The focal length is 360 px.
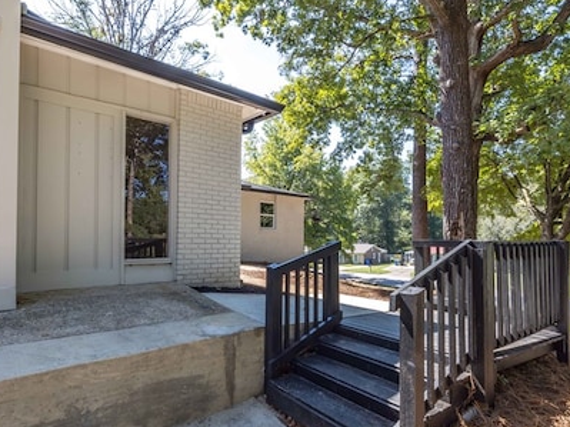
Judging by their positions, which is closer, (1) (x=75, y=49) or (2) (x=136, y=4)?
(1) (x=75, y=49)

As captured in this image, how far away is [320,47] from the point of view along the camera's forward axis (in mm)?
7679

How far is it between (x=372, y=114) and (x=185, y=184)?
5402mm

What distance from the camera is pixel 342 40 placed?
24.5ft

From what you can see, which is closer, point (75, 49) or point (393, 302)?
point (393, 302)

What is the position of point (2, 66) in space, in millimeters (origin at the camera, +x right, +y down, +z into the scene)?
(-2749, -1418, 3296)

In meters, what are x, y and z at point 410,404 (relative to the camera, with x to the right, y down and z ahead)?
(0.77, 1.20, 2.27)

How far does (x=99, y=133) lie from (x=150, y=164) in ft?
2.59

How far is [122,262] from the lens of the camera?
4.75 metres

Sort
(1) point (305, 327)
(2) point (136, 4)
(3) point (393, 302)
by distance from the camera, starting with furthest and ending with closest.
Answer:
(2) point (136, 4) > (1) point (305, 327) > (3) point (393, 302)

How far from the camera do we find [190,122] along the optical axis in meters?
5.43

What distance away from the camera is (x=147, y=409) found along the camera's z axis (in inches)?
100.0

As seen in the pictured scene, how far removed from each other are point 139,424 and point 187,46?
47.8 feet

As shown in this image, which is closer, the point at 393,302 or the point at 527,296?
the point at 393,302

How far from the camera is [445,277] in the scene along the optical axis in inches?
105

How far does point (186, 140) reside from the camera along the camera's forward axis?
5365mm

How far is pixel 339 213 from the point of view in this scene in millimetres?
23505

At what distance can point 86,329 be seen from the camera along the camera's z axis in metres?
2.94

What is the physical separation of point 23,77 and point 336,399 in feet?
16.0

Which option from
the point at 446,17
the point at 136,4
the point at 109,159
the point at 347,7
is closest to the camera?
the point at 109,159

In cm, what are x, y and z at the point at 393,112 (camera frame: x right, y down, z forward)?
(225, -214, 799)

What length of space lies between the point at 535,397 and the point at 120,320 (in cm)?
375

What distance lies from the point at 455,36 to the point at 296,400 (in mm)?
5611
